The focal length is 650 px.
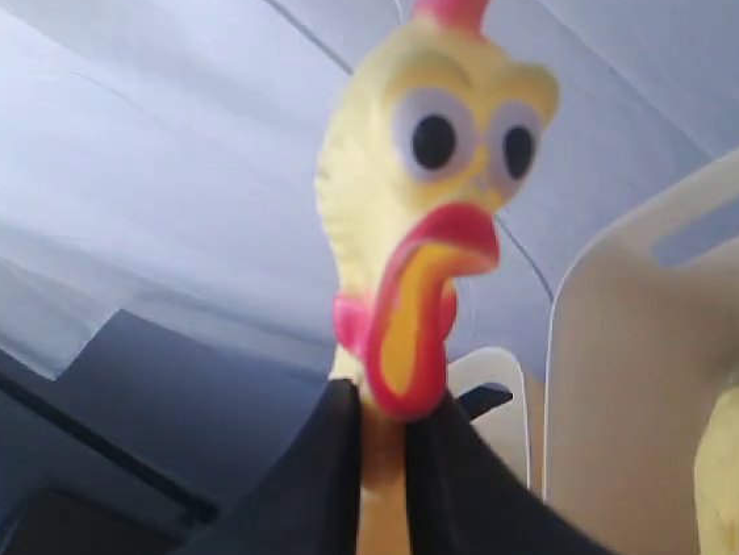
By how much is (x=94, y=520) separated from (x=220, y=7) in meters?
1.619

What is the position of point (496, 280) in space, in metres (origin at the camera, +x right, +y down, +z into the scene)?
(0.124, 0.003, 0.629)

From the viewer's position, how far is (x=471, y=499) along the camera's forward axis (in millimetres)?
77

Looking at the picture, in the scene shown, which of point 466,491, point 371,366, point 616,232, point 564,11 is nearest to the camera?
point 466,491

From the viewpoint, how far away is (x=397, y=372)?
0.100 metres

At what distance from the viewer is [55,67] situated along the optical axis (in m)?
0.557

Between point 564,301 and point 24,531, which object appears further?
point 24,531

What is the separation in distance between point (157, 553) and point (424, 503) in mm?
1911

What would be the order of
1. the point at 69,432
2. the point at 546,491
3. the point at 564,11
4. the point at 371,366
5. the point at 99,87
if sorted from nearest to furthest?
the point at 371,366
the point at 546,491
the point at 564,11
the point at 99,87
the point at 69,432

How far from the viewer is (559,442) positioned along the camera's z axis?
0.350 metres

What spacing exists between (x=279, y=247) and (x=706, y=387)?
41.6 centimetres

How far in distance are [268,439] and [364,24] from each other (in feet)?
2.863

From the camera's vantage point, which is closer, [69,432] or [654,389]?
[654,389]

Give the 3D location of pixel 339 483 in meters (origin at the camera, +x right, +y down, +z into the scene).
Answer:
(-0.004, 0.027, 0.086)

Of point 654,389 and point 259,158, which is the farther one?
point 259,158

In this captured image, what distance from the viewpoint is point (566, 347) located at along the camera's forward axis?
1.288 ft

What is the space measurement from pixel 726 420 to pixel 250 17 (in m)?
0.408

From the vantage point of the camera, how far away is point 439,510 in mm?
78

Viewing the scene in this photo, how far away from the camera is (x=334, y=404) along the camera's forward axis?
0.103m

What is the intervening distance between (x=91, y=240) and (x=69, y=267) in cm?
7.6

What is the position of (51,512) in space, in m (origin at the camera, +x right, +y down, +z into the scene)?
(-0.799, 0.590, 1.692)

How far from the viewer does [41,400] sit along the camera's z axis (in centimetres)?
91.8

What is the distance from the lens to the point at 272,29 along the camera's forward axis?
485 millimetres
